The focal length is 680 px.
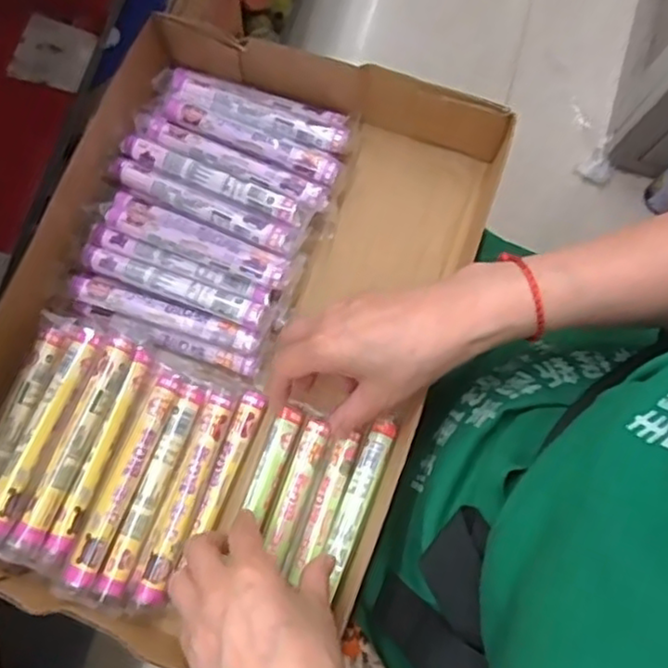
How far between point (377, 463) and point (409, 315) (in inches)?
4.72

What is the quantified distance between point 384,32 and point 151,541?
1.322 m

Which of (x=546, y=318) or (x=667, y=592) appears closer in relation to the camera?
(x=667, y=592)

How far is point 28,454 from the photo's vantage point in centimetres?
41.9

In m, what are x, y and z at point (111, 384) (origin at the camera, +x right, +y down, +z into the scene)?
(-0.146, 0.033, 0.435)

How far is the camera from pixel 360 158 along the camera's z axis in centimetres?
53.9

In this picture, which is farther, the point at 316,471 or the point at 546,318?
the point at 316,471

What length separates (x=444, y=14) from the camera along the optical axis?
1431 millimetres

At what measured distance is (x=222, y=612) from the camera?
0.348 metres

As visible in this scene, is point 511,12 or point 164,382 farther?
point 511,12

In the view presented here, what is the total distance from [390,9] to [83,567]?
1.335 m

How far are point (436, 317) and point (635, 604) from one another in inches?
7.27

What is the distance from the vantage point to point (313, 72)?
506 mm

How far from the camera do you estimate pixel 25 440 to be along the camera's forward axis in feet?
1.402

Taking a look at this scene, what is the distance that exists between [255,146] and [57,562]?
1.060 ft

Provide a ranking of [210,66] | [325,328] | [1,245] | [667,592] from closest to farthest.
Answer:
[667,592], [325,328], [210,66], [1,245]

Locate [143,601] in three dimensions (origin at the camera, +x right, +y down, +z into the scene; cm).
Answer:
(-12.1, 17.0, 41.6)

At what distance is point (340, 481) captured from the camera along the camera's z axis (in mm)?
454

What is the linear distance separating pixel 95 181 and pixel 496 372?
0.315 meters

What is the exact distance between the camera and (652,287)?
0.366 meters

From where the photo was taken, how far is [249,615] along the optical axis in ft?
1.115

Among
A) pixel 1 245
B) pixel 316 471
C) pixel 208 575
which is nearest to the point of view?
pixel 208 575

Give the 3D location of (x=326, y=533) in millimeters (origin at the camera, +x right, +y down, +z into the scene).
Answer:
(-5, 133, 446)
